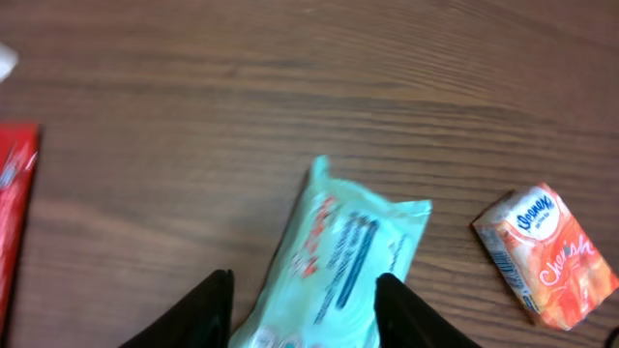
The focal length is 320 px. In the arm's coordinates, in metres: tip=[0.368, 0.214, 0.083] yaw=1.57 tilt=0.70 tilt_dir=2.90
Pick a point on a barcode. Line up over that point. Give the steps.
Barcode: at (501, 259)
Where the gripper would land: (279, 272)
Gap right in the image ≈ 0.139 m
Gap up in the image ≈ 0.007 m
Image right, in the arm's axes = (cos(yaw), sin(yaw)) = (cos(1.57), sin(1.57)) = (0.001, 1.000)
Image up, in the arm's axes = (-sin(yaw), cos(yaw)) = (-1.000, 0.001)
Move = gap right × image right + gap up × image up = 0.139 × (0.001, 1.000) + 0.007 × (-1.000, 0.001) = (-0.007, 0.139) m
Goal = tip + move = (0.368, 0.214) + (-0.007, 0.139) = (0.361, 0.353) m
Length of the move = √((-0.007)² + 0.139²) = 0.139 m
Lined up before the move (within 0.02 m)? 0.139 ≥ 0.02, so no
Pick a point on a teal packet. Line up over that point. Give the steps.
Teal packet: at (353, 232)
Where the gripper would land: (279, 272)
Gap right in the image ≈ 0.039 m
Gap up in the image ≈ 0.021 m
Image right, in the arm's axes = (cos(yaw), sin(yaw)) = (cos(1.57), sin(1.57)) = (0.001, 1.000)
Image up, in the arm's axes = (-sin(yaw), cos(yaw)) = (-1.000, 0.001)
Move = gap right × image right + gap up × image up = 0.039 × (0.001, 1.000) + 0.021 × (-1.000, 0.001) = (-0.021, 0.039) m
Goal = tip + move = (0.368, 0.214) + (-0.021, 0.039) = (0.347, 0.253) m
Length of the move = √((-0.021)² + 0.039²) = 0.044 m
Lined up before the move (within 0.02 m)? 0.044 ≥ 0.02, so no
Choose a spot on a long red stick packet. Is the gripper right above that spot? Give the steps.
Long red stick packet: at (17, 134)
Where the gripper would land: (279, 272)
Gap right in the image ≈ -0.143 m
Gap up in the image ≈ 0.070 m
Image right, in the arm's axes = (cos(yaw), sin(yaw)) = (cos(1.57), sin(1.57)) = (0.001, 1.000)
Image up, in the arm's axes = (-sin(yaw), cos(yaw)) = (-1.000, 0.001)
Move = gap right × image right + gap up × image up = -0.143 × (0.001, 1.000) + 0.070 × (-1.000, 0.001) = (-0.070, -0.143) m
Goal = tip + move = (0.368, 0.214) + (-0.070, -0.143) = (0.298, 0.071) m
Length of the move = √((-0.070)² + (-0.143)²) = 0.159 m
Lined up (within 0.02 m)? 0.159 ≥ 0.02, so no
